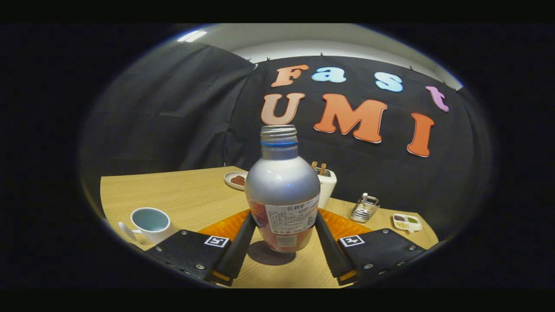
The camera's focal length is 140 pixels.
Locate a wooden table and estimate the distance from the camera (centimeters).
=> [182, 190], 43.6 centimeters
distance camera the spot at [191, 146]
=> Approximately 88.4 centimeters.
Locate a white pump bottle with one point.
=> I can't answer that: there isn't a white pump bottle in the photo.
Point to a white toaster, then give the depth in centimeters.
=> [326, 182], 48.1 centimeters
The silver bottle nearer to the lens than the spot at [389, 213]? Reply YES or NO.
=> YES.
